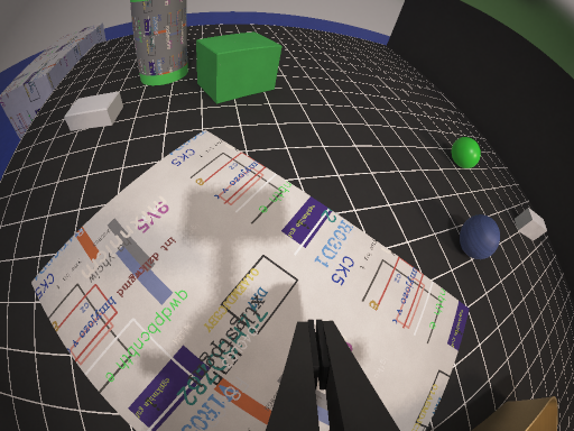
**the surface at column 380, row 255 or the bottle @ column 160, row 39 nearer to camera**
the surface at column 380, row 255

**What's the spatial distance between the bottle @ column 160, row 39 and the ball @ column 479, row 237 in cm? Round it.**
approx. 39 cm

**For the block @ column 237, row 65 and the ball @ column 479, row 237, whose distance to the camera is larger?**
the block

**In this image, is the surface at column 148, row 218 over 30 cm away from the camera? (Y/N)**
N

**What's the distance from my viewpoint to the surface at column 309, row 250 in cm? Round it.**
approx. 17 cm

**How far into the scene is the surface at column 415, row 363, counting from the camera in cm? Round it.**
approx. 13 cm

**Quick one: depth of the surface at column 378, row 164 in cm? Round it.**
approx. 24 cm

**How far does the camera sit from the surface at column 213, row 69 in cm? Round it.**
approx. 21 cm

